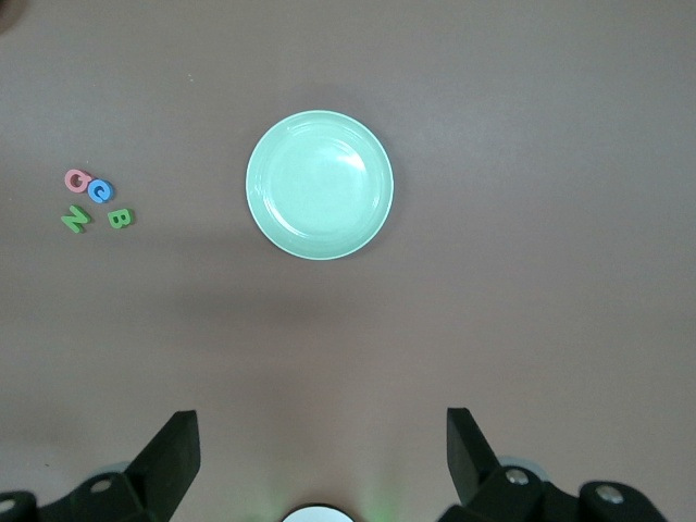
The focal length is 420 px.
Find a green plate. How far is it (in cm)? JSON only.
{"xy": [320, 182], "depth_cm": 58.5}
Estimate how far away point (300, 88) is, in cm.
56.4
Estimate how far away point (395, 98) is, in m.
0.562
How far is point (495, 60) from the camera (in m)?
0.549
